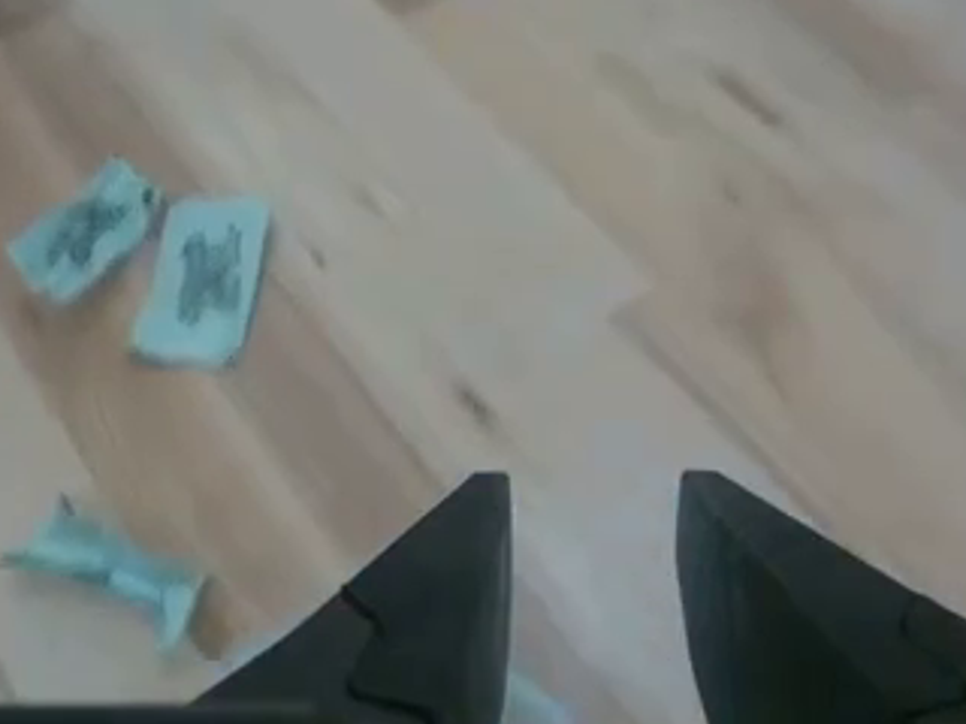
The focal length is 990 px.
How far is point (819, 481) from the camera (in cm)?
28.9
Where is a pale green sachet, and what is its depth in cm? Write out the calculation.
Pixel: (86, 233)
Endpoints: (28, 283), (148, 181)
Size in pixels = sqrt((148 - 28)^2 + (283 - 181)^2) = 157 px
Actual size ≈ 5.2 cm
Depth = focal length * actual size / size in pixels = 990 * 5.2 / 157 = 32.8 cm
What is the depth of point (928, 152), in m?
0.351
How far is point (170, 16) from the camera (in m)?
0.381
